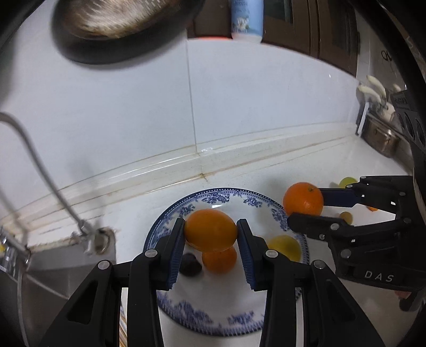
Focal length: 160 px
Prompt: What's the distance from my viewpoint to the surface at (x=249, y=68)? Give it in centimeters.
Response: The camera is 23.4 cm from the surface at (x=249, y=68).

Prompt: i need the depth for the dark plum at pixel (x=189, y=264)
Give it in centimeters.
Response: It's 17.2 cm away.

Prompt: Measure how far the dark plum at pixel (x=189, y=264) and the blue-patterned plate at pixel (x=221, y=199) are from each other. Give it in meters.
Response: I get 0.122 m.

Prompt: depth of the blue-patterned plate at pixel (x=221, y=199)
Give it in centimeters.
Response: The depth is 26.5 cm.

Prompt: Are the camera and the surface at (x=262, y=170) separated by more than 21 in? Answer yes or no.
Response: no

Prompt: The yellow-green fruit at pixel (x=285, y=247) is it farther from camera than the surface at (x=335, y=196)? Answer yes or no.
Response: yes

